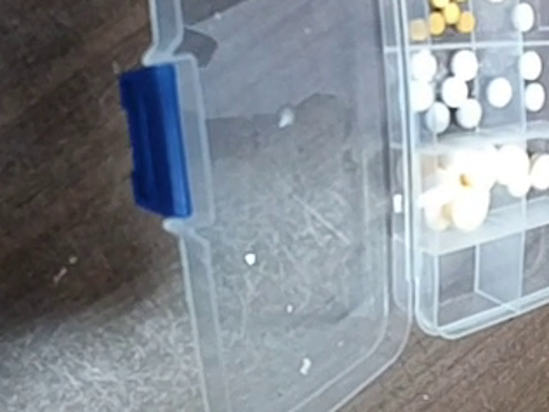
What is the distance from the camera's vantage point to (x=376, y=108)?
0.471 feet

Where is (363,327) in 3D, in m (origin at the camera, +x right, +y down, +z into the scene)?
(0.025, 0.034, 0.159)

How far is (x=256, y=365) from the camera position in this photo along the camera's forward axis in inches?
5.75

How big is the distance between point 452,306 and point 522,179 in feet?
0.14

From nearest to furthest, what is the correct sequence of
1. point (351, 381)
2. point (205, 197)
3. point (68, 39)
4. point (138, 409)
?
point (205, 197) < point (68, 39) < point (138, 409) < point (351, 381)

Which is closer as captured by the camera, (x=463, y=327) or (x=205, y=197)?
(x=205, y=197)

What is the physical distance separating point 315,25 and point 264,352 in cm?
8.1

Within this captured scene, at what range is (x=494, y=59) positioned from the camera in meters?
0.15

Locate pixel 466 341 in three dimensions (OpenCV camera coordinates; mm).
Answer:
(62, 44, 178)

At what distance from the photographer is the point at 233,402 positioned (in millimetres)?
144

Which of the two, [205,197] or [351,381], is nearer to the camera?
[205,197]

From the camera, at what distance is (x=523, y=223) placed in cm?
16.5

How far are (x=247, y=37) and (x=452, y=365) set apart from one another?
121mm

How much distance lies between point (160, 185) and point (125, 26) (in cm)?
4.7

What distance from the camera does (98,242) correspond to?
5.05 inches

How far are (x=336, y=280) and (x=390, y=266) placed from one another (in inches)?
0.66

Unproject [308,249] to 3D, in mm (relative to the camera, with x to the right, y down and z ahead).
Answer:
(8, 11, 145)

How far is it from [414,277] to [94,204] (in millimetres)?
82

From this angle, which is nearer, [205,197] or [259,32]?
[205,197]

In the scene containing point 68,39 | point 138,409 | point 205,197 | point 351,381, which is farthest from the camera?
point 351,381

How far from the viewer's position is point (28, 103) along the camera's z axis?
0.12m

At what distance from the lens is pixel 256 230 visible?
13.7 cm

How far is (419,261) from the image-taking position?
149mm
